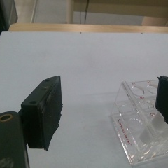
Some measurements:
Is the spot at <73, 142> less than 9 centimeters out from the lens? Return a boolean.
False
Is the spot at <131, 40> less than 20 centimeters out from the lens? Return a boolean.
False
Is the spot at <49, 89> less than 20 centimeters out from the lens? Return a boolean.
True
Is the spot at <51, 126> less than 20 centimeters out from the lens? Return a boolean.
True
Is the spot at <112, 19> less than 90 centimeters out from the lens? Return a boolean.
False
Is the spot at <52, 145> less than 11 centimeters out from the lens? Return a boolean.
False
